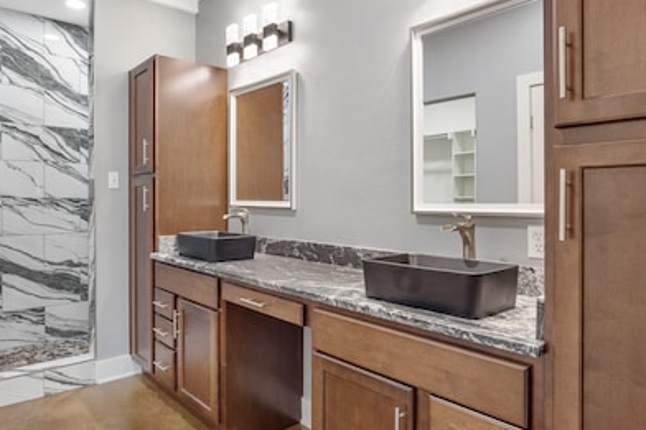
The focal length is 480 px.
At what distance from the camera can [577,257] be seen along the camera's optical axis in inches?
46.5

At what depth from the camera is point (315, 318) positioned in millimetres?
1748

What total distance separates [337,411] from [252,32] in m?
2.22

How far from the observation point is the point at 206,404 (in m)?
2.40

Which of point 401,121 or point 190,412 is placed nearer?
point 401,121

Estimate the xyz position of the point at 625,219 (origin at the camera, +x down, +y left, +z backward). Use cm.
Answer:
(1, -63, -113)

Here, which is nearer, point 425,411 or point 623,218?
point 623,218

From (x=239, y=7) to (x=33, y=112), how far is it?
1865mm

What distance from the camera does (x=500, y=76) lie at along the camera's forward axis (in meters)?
1.89

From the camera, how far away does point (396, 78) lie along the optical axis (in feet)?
7.23

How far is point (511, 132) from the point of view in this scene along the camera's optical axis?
6.14ft

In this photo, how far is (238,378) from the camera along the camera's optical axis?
2342mm

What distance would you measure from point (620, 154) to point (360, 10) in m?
1.56

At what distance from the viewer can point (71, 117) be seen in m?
3.67

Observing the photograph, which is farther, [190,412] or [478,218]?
[190,412]

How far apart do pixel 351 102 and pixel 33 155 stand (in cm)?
267

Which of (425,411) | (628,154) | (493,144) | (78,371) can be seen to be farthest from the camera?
(78,371)

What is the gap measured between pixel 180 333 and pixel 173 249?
548 mm

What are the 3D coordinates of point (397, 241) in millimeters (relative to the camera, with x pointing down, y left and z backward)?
(115, -320, -2213)

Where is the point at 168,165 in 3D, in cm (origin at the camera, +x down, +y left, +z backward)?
(-31, 98, -290)

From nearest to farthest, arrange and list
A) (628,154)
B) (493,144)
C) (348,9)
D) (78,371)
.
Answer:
(628,154), (493,144), (348,9), (78,371)

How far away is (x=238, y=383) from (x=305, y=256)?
740 mm

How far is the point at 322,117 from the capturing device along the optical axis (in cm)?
254
